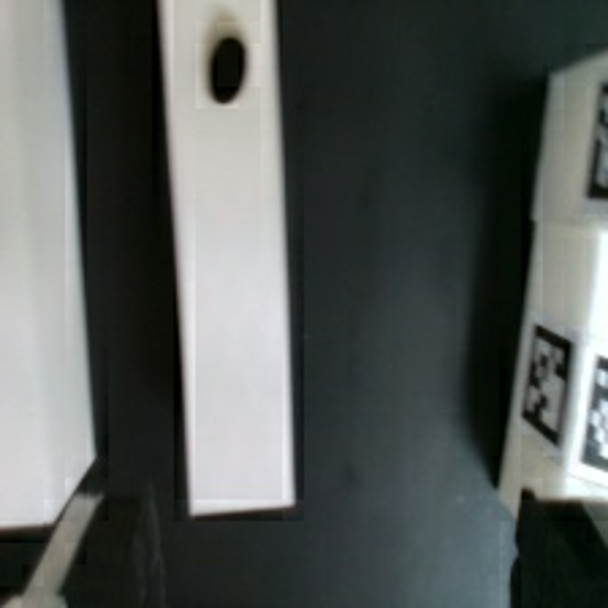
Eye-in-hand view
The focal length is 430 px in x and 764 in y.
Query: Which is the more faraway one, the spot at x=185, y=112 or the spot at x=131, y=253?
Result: spot at x=131, y=253
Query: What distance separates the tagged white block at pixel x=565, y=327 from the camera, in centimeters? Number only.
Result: 14.1
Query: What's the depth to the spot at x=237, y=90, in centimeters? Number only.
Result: 14.8
